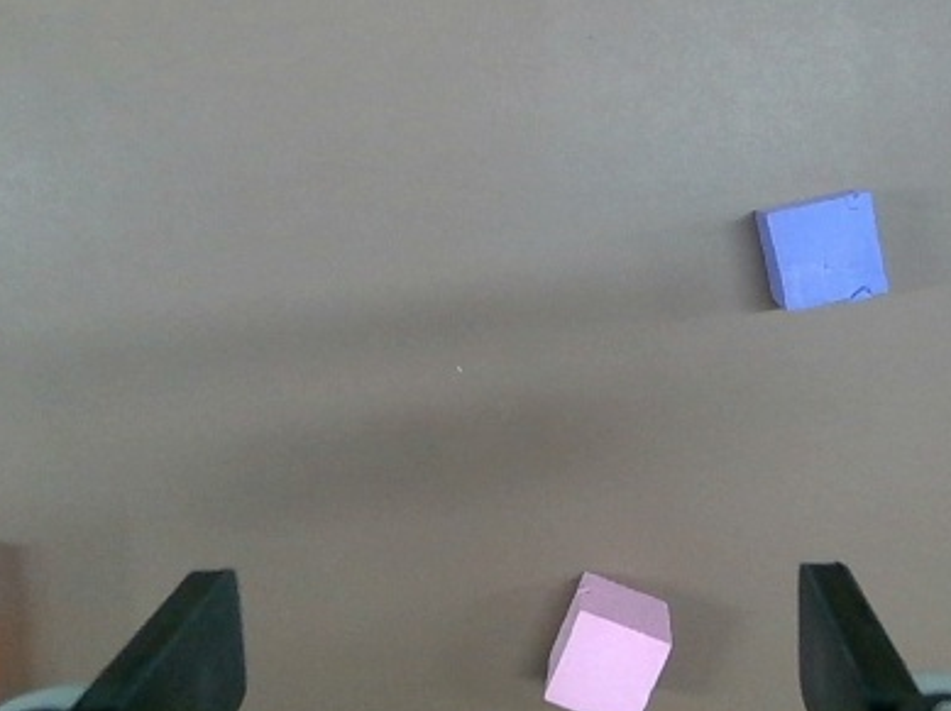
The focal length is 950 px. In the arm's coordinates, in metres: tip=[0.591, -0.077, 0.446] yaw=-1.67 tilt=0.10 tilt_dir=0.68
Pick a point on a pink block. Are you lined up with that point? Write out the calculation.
Pink block: pixel (614, 638)
Going straight down, the gripper lands at: (609, 292)
Gap right in the picture ≈ 0.003 m
Gap up in the picture ≈ -0.202 m
Picture right, in the arm's axes = (cos(yaw), sin(yaw)) = (cos(-1.67), sin(-1.67)) = (-0.099, -0.995)
Picture up, in the arm's axes = (-sin(yaw), cos(yaw)) = (0.995, -0.099)
Move = gap right × picture right + gap up × picture up = 0.003 × (-0.099, -0.995) + (-0.202) × (0.995, -0.099) = (-0.201, 0.017) m
Target = tip + move = (0.591, -0.077) + (-0.201, 0.017) = (0.390, -0.060) m
Distance to move = √((-0.201)² + 0.017²) = 0.202 m
Lined up (within 0.02 m)? 0.202 ≥ 0.02, so no
